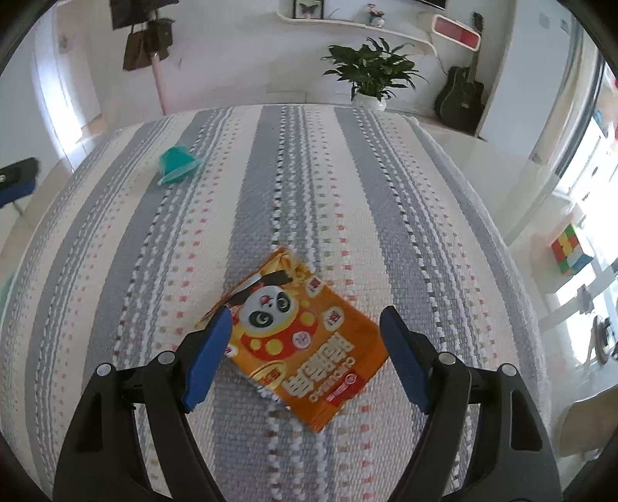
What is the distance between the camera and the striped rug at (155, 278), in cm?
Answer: 17.0
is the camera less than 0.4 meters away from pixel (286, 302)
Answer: yes
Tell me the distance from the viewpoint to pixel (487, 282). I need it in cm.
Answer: 18.5
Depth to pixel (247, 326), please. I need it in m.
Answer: 0.147
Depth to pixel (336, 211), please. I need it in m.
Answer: 0.222
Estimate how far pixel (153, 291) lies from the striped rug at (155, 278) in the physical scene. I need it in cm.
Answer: 1.2
